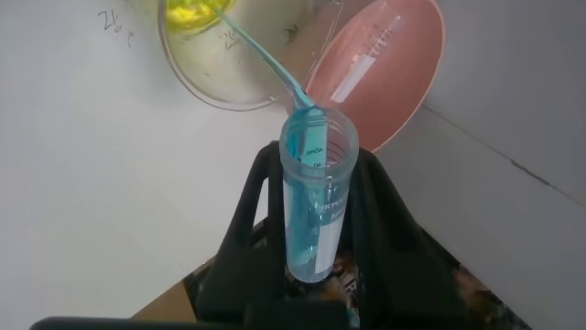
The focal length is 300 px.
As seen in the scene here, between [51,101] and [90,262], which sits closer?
[51,101]

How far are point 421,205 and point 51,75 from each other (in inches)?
23.42

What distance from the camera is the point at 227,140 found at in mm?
293

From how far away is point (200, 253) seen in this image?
0.388m

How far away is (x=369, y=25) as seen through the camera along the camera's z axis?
0.229m

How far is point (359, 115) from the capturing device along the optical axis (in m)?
0.315

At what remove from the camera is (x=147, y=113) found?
23.2 centimetres

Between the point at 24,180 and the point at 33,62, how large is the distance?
3.57 inches

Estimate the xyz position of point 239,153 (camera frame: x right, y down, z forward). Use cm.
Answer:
(-5.4, -1.5, 31.2)

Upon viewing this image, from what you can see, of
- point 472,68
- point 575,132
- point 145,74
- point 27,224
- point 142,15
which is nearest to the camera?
point 142,15

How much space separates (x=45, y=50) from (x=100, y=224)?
6.28 inches

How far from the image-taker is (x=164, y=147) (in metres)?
0.259

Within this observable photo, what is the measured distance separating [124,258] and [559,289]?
0.566 m

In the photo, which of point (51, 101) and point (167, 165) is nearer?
point (51, 101)

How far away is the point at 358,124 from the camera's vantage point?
0.314m

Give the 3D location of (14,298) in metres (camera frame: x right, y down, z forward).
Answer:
(-0.257, 0.121, 0.274)

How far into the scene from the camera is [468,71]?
1.078 feet

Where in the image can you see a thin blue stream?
[283, 73]
